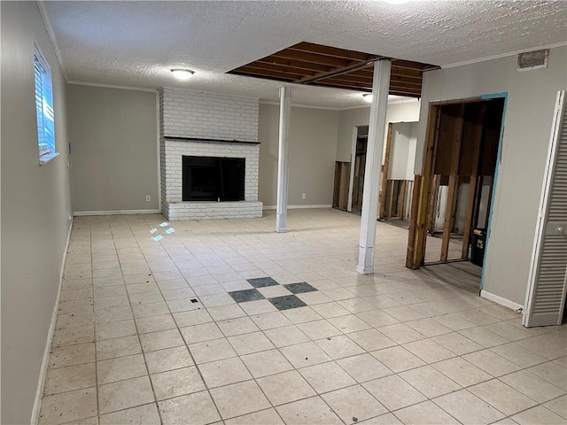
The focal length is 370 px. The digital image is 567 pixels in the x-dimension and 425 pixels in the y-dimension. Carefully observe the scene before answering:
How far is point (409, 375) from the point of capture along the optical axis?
7.90ft

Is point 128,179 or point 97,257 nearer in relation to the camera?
point 97,257

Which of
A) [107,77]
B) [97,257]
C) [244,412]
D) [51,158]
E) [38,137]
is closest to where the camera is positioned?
[244,412]

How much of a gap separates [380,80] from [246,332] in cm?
302

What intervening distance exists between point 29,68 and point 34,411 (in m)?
1.95

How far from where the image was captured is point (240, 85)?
6180 mm

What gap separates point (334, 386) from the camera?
2268mm

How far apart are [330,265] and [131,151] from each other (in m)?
4.75

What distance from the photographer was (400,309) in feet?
11.3

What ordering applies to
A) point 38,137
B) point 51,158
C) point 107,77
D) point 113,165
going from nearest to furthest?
point 38,137, point 51,158, point 107,77, point 113,165

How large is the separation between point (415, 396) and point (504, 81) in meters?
3.09

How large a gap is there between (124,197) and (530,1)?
6945 millimetres

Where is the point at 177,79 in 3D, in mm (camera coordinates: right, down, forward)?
(-1669, -2101, 5805)

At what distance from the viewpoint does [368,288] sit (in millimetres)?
3961

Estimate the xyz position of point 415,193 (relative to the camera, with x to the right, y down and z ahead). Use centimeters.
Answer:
(167, -24, 463)

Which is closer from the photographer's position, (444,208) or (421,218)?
(421,218)

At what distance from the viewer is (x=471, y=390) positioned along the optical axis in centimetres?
229

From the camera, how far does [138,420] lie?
192 centimetres

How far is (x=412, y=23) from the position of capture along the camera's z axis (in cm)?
282

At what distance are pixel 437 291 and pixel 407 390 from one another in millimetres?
1953

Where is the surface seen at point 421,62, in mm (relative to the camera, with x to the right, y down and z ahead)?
(1527, -1664, 4082)

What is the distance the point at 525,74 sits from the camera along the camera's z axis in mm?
3418

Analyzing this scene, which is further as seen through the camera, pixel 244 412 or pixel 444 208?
pixel 444 208
